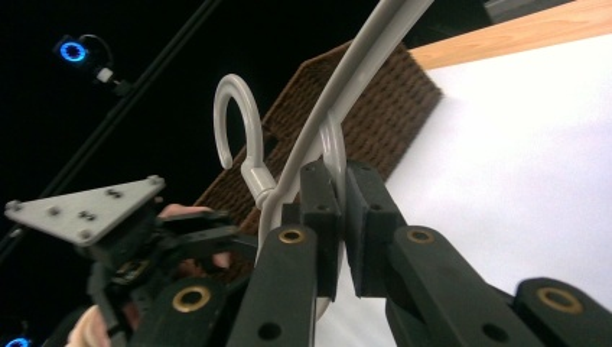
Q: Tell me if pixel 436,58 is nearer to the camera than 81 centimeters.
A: yes
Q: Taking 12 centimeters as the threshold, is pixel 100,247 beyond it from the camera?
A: yes
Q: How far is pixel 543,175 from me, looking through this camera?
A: That's 25.6 centimeters.
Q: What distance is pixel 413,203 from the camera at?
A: About 34.3 centimeters from the camera.
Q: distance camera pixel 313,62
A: About 55.4 centimeters from the camera.
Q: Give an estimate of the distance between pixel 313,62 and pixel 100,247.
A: The distance is about 45.4 centimeters.
